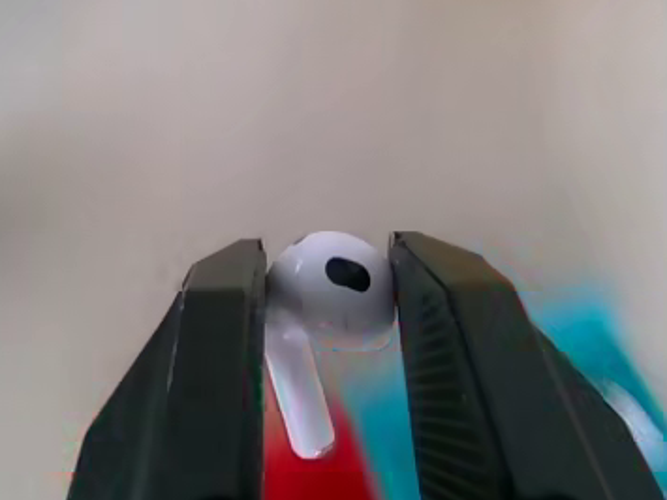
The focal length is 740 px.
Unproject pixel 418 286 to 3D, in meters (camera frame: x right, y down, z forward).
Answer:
(0.009, 0.004, 0.084)

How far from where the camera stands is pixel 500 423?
2.50 inches

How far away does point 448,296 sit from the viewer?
76mm

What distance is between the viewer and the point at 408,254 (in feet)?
0.290

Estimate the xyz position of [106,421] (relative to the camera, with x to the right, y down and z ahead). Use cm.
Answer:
(-2.0, 1.5, 6.6)

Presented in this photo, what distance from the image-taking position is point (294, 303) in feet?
0.317

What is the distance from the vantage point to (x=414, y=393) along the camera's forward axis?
85mm

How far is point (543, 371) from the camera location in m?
0.068

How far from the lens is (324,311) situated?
0.096m

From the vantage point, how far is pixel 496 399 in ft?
0.214

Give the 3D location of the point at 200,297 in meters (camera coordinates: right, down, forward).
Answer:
(-0.014, 0.005, 0.075)

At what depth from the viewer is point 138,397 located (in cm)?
6.7
